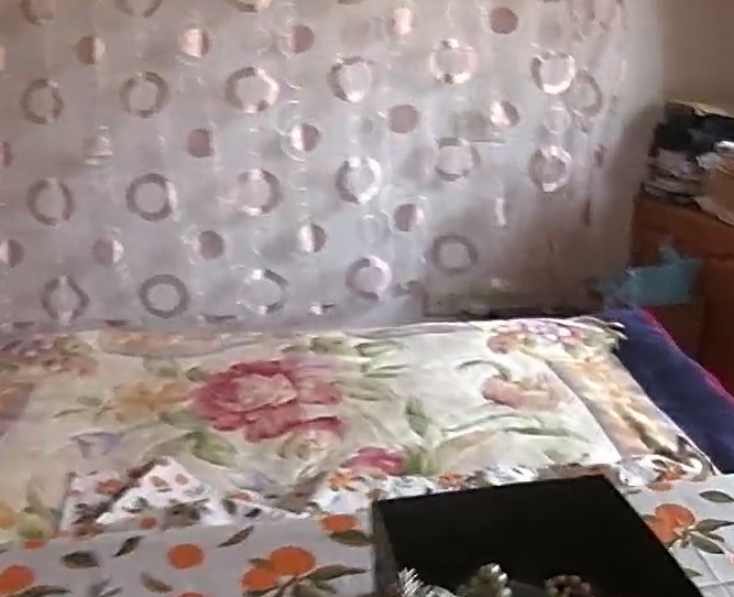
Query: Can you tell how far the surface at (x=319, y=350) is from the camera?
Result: 1.36 m
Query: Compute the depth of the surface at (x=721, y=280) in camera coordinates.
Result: 1.81 m
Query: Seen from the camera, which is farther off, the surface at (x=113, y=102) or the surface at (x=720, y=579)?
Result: The surface at (x=113, y=102)
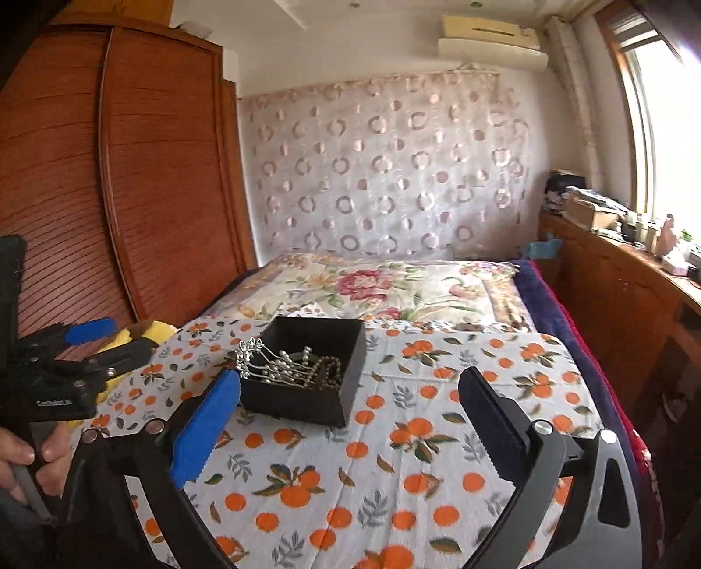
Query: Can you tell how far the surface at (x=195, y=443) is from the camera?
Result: 0.07 m
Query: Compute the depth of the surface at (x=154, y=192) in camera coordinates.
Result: 0.80 m
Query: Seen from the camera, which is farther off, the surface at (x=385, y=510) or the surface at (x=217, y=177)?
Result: The surface at (x=217, y=177)
